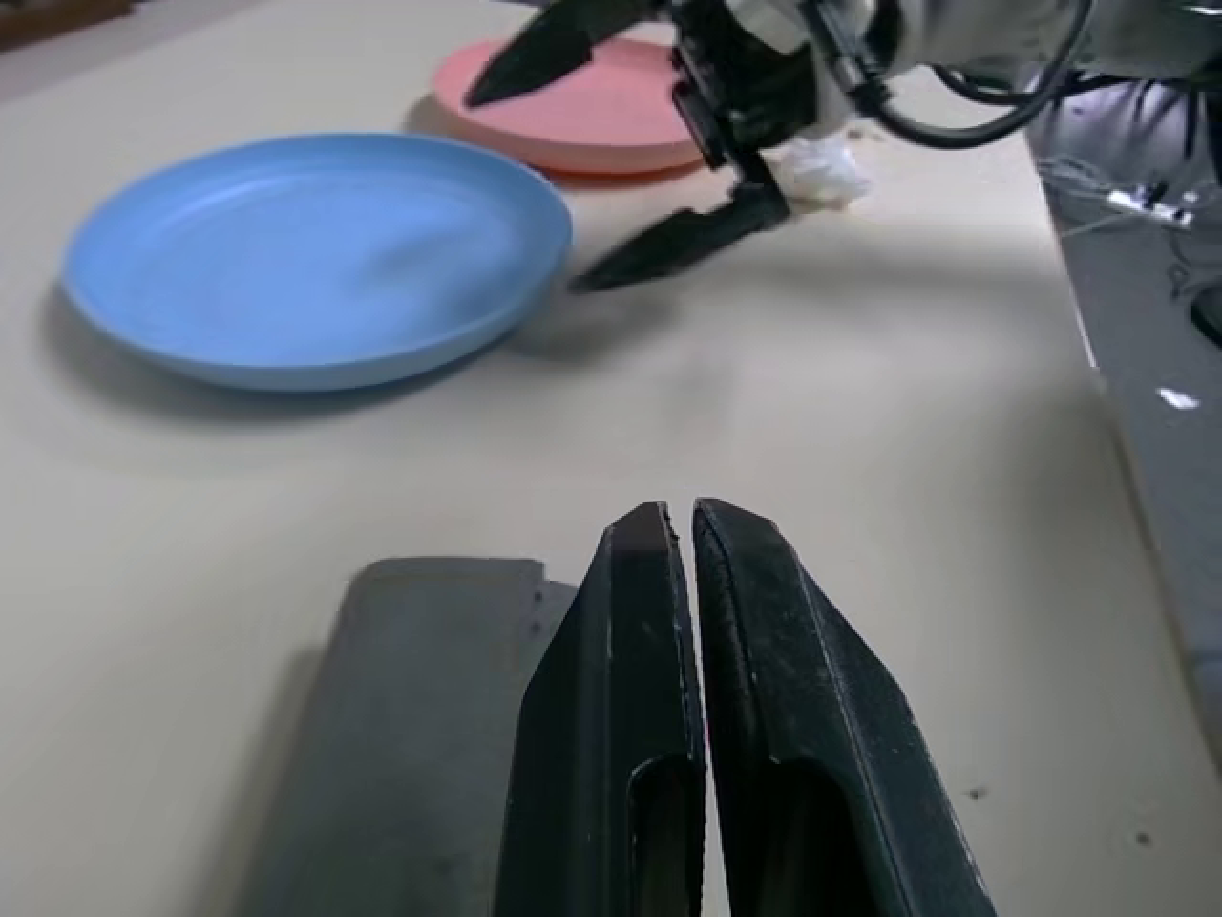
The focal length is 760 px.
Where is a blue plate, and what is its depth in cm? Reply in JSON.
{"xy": [325, 262], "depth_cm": 32.6}
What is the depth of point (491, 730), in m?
0.148
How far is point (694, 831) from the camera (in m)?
0.061
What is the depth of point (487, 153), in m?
0.368
